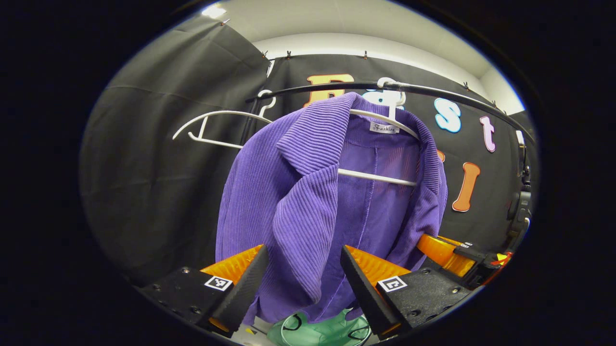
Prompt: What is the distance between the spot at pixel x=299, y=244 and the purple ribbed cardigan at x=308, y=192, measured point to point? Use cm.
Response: About 5.7 cm.

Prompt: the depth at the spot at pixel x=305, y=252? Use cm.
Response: About 12.9 cm.

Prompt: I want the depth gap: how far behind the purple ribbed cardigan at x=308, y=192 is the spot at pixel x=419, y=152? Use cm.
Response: About 5.6 cm.

